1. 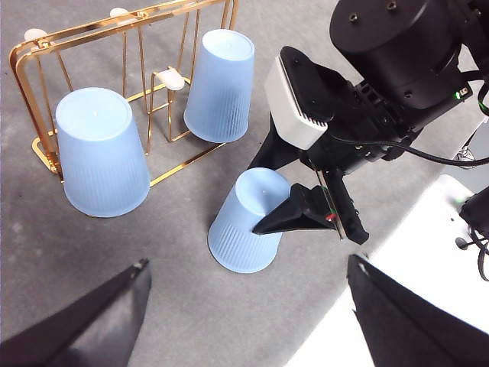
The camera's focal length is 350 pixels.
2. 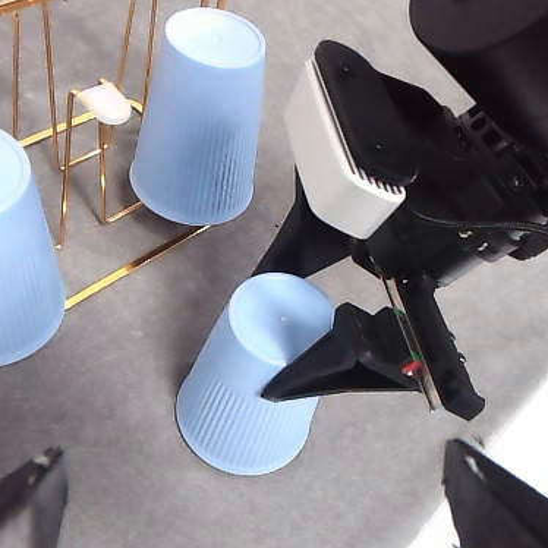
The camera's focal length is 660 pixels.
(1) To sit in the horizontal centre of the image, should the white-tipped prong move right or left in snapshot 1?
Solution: Right.
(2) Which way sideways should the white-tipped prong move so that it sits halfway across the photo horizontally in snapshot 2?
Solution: Right.
